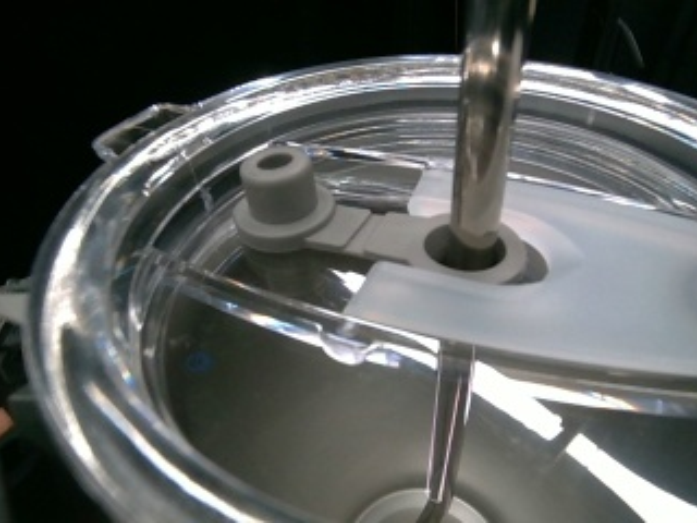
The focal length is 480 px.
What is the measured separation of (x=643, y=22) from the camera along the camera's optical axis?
1601mm

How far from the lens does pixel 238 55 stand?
1434 millimetres

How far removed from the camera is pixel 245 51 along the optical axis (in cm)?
143.8

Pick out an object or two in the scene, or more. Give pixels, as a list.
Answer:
- clear lid (624, 295)

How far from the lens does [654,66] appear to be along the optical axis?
1.66 meters

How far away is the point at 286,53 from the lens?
4.995 feet

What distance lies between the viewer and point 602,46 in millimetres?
1423

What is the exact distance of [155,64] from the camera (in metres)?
1.31

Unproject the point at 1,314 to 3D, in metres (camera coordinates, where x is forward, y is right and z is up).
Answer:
(0.356, -0.246, -0.038)

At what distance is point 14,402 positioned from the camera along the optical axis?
376 mm
